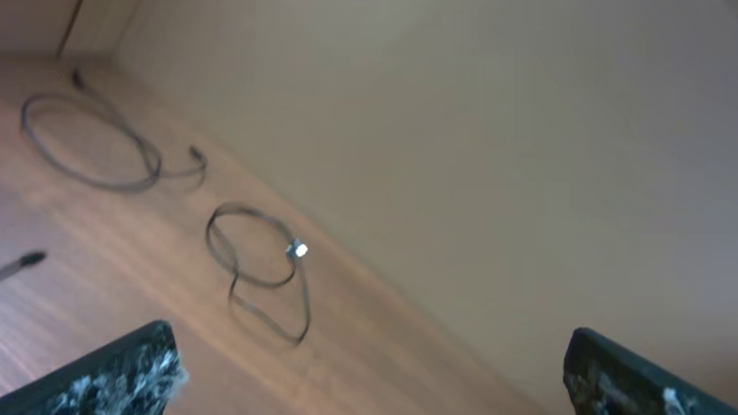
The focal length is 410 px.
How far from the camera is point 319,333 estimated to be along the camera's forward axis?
0.632 meters

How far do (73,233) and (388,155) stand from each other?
1.663 ft

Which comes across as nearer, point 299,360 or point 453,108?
point 299,360

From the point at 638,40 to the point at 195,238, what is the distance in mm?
763

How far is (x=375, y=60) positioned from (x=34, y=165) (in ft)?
1.724

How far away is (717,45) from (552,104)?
0.257 meters

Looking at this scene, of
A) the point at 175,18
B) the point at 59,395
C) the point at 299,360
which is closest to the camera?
the point at 59,395

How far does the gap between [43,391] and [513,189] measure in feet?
2.539

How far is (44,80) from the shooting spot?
62.8cm

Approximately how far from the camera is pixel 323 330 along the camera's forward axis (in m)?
0.641

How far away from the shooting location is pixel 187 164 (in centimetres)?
71.5

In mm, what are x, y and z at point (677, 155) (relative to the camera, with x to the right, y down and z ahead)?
(539, -91, 691)

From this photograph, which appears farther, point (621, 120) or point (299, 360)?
point (621, 120)

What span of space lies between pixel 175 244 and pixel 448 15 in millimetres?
563

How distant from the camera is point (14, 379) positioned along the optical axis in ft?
1.142

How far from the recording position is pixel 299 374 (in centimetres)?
54.9

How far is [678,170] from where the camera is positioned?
2.293 ft

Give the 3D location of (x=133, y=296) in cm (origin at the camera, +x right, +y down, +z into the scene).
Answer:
(-27.2, 10.3, 47.2)

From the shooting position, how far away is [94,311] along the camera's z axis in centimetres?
43.0

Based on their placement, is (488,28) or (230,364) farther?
(488,28)

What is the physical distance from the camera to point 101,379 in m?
0.071

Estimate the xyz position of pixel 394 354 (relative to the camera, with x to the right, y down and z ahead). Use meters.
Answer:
(0.046, 0.259, 0.717)

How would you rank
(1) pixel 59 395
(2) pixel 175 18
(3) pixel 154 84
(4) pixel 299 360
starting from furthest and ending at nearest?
1. (3) pixel 154 84
2. (2) pixel 175 18
3. (4) pixel 299 360
4. (1) pixel 59 395
